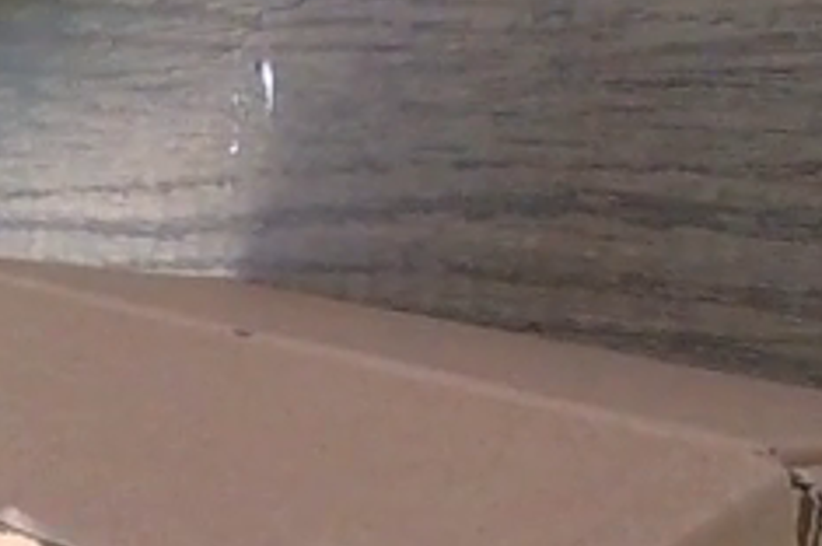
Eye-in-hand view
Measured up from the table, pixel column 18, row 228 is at 0.0 cm.
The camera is 21.4 cm above the table.
